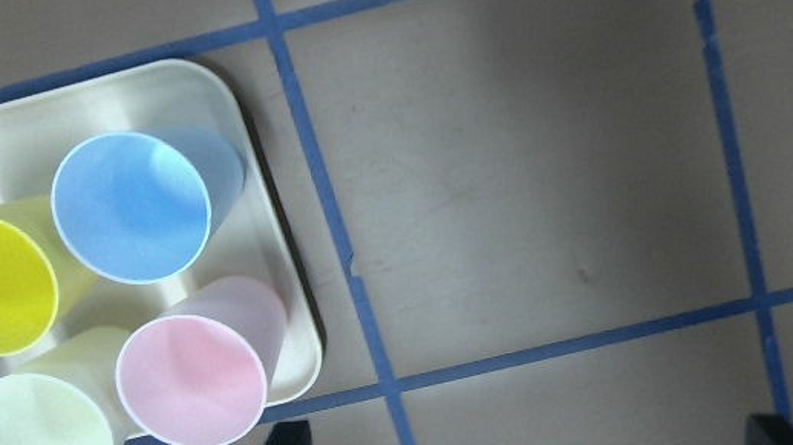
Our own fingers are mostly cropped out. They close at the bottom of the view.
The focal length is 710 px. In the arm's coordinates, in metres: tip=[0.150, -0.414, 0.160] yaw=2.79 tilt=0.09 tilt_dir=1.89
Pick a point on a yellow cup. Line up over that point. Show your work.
Yellow cup: at (31, 282)
Where the gripper would land: (472, 210)
Gap right in the image ~ -0.225 m
Gap up in the image ~ -0.027 m
Image right, in the arm's axes = (cos(yaw), sin(yaw)) = (cos(2.79), sin(2.79)) = (-0.939, 0.344)
Image up, in the arm's axes = (-sin(yaw), cos(yaw)) = (-0.344, -0.939)
Move = gap right * image right + gap up * image up = -0.225 * (-0.939, 0.344) + (-0.027) * (-0.344, -0.939) = (0.221, -0.052) m
New position = tip + move = (0.150, -0.414) + (0.221, -0.052) = (0.371, -0.466) m
Distance to move = sqrt(0.221**2 + (-0.052)**2) = 0.227 m
Lined up before moving (within 0.02 m)? 0.227 >= 0.02, so no
